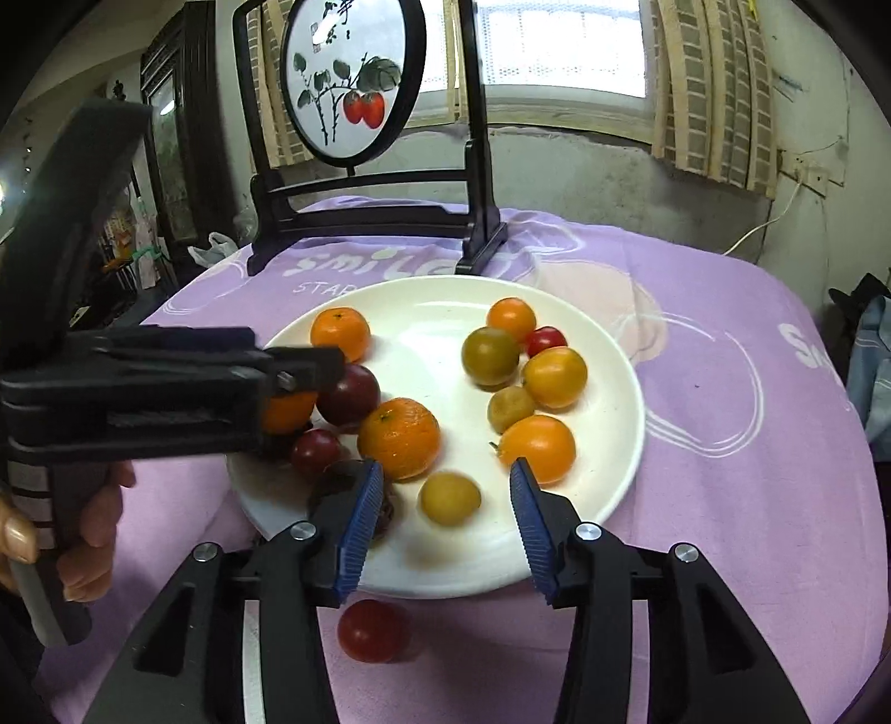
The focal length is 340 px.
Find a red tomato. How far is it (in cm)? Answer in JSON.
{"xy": [372, 630], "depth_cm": 11.2}
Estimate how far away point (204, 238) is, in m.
1.16
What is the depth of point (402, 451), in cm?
16.3
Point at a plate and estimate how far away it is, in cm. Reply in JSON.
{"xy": [435, 312], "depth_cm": 28.6}
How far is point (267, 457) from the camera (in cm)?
17.5
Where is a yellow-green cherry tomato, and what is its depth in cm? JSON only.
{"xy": [450, 497], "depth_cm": 15.0}
